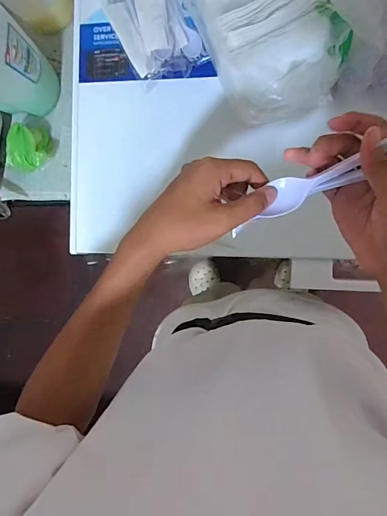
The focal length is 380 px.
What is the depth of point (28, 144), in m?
0.711
